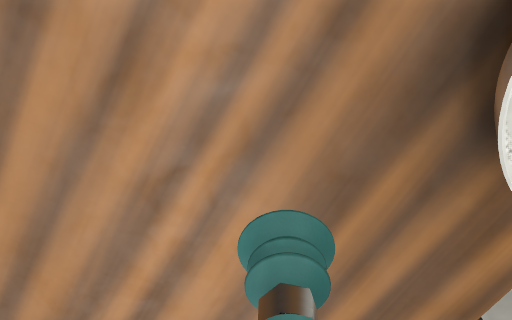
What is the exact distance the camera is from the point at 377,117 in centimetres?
27.5

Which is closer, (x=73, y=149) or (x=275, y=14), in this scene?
(x=275, y=14)

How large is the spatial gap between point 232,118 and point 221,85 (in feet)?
0.069

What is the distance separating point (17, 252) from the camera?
335 mm

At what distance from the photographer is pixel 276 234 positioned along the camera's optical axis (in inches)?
4.53

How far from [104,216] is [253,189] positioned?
0.102m

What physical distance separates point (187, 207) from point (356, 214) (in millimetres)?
110

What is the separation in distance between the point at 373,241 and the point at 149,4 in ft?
0.667

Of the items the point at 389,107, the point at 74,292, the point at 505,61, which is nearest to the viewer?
the point at 505,61

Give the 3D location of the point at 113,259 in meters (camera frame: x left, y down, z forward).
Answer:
(0.100, 0.070, 0.336)

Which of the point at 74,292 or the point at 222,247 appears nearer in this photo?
the point at 222,247

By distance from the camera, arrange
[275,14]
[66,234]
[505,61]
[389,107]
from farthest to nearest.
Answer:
[66,234] > [389,107] > [275,14] > [505,61]

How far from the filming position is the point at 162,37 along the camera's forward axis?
25.7cm

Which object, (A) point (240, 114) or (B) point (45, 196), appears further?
(B) point (45, 196)

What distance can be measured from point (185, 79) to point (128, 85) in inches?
1.30

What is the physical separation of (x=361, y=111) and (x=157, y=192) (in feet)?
0.448

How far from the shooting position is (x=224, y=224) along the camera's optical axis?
0.317 m

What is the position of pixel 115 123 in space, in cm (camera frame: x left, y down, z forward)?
(8.3, -2.2, 28.3)

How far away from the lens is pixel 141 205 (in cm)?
31.2

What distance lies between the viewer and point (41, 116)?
0.926 ft

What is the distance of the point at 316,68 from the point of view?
26.2 cm

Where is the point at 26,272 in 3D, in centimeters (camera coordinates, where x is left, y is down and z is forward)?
(16.5, 8.1, 34.4)

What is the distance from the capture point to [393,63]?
25.9cm
